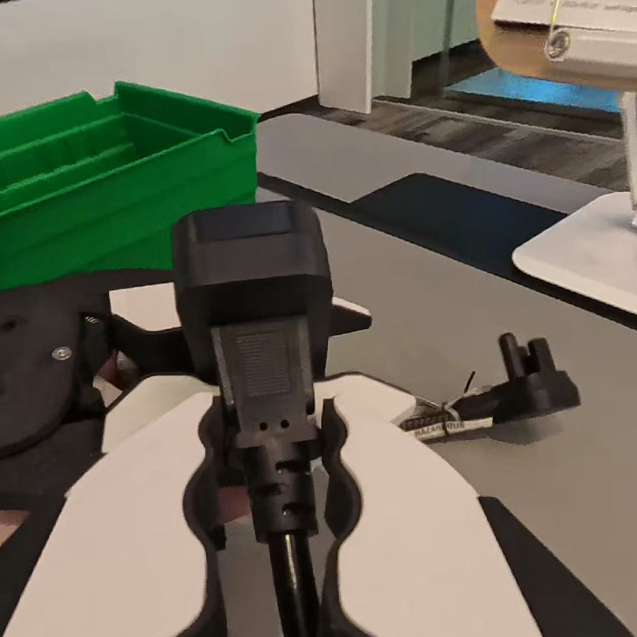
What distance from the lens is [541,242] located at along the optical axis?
17.62 inches

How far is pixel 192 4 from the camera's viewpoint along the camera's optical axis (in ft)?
9.805

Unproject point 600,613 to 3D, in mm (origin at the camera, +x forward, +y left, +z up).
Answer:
(70, -38, -40)

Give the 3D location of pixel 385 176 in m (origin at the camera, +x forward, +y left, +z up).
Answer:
(0.588, -0.062, 0.129)

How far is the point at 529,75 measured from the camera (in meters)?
0.366

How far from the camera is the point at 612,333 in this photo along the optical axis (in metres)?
0.353

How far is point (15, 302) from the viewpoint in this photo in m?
0.174

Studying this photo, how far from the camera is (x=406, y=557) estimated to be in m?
0.077

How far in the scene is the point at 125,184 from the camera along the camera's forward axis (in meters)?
0.365

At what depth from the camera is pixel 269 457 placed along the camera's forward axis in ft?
0.389

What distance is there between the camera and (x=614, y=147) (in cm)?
269.5

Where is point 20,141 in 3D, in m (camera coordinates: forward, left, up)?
(0.500, 0.265, 0.147)
